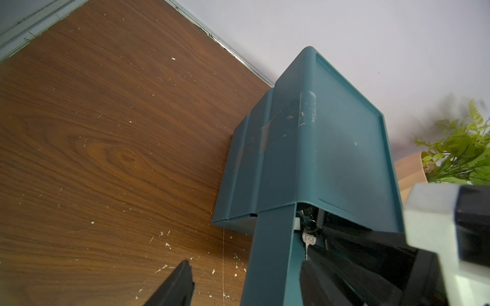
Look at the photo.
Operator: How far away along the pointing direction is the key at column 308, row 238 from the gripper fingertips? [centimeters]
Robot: ~10.3 centimeters.
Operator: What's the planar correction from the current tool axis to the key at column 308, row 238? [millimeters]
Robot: Right by 85 millimeters, then down by 98 millimeters.
